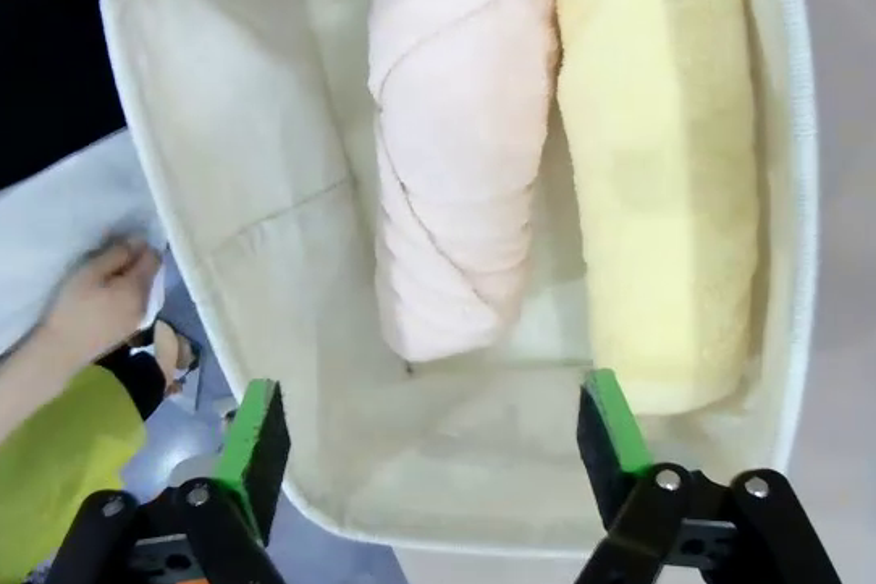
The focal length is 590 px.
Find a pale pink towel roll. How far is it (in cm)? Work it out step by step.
Location: (448, 110)
Opposite edges: (379, 122), (547, 128)
Size in pixels = sqrt((547 - 379)**2 + (128 - 122)**2) = 168 px
Real size ~ 7.0 cm
Depth = focal length * real size / size in pixels = 590 * 7.0 / 168 = 24.6 cm
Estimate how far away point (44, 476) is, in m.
1.16
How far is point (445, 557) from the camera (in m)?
0.46
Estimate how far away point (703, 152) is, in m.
0.20
